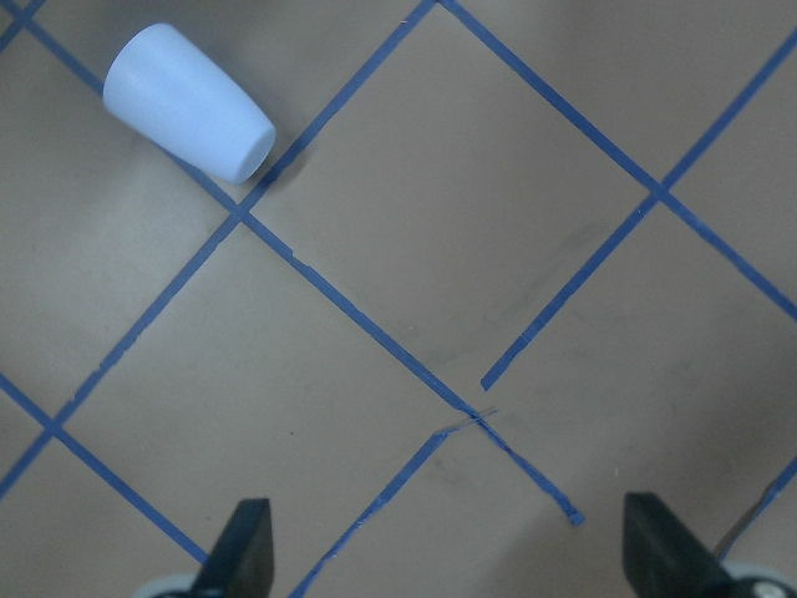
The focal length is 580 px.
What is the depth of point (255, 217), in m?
0.475
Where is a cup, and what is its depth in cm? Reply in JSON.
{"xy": [167, 90], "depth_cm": 40.1}
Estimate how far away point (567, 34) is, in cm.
46.8
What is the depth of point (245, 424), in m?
0.478
